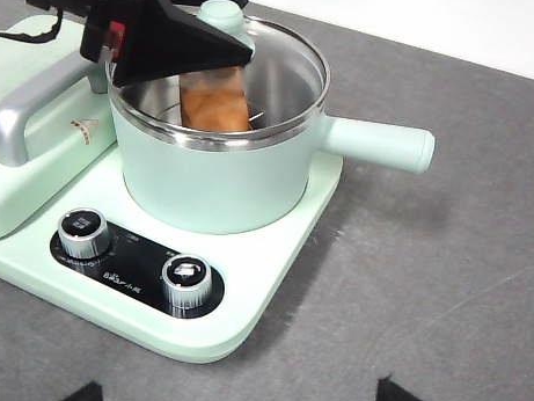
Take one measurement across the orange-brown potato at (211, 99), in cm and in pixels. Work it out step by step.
Real size ≈ 4.7 cm
Endpoints: (180, 99), (246, 99)
Apparent size = 246 − 180 = 66 px
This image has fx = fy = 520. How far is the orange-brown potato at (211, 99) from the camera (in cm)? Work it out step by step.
Distance from the camera = focal length × real size / apparent size = 520 × 4.7 / 66 = 37.0 cm
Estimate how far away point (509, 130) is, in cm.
59.1
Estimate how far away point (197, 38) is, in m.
0.329
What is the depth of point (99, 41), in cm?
34.2
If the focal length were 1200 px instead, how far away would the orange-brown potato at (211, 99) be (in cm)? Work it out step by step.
Distance from the camera = focal length × real size / apparent size = 1200 × 4.7 / 66 = 85.5 cm
